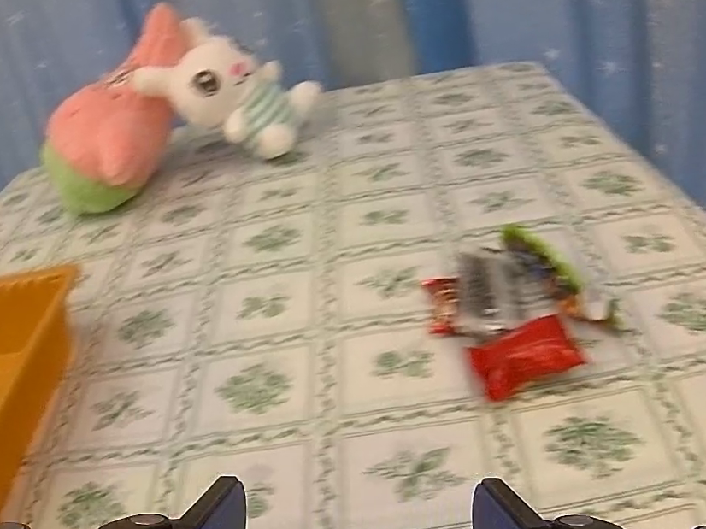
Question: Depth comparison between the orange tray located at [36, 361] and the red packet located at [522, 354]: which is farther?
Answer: the orange tray

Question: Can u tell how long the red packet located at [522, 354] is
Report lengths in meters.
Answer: about 0.061m

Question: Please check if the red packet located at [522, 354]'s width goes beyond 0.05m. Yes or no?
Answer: no

